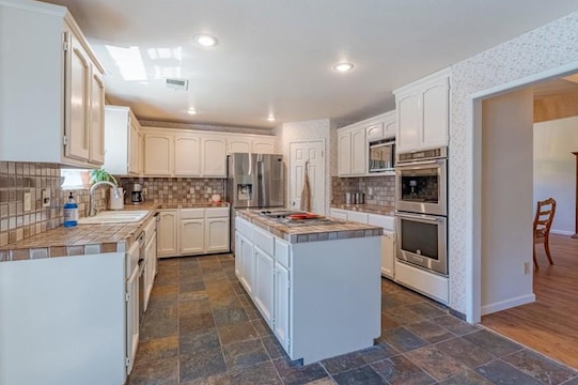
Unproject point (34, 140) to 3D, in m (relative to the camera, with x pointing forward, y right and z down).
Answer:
(1.51, -1.30, -0.27)

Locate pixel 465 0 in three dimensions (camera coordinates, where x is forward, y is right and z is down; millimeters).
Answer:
(1731, 1060, -1151)

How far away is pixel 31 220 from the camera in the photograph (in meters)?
1.88

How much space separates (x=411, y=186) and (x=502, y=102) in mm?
1135

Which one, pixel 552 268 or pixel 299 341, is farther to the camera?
pixel 552 268

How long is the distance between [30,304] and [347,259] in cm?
183

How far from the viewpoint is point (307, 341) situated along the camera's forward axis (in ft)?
6.40

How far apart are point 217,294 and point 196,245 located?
5.65 ft

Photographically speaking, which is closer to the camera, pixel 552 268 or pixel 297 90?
pixel 297 90

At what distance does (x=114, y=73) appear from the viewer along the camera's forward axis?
113 inches

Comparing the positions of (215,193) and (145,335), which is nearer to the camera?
(145,335)

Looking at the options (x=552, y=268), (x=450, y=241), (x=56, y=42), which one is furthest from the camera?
(x=552, y=268)

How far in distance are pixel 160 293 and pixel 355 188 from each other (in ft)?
10.9

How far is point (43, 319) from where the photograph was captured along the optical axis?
1.51 m

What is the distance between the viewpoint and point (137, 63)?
2.66 m

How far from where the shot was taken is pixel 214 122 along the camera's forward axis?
5083mm

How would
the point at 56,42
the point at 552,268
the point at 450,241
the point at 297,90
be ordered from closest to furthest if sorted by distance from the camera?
the point at 56,42 → the point at 450,241 → the point at 297,90 → the point at 552,268

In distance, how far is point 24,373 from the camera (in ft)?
4.89

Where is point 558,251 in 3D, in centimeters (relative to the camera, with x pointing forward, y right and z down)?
(503, 476, 105)

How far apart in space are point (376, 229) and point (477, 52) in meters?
1.73

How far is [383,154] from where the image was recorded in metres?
3.84

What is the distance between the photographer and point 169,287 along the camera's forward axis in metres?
3.38

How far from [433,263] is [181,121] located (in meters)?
4.36
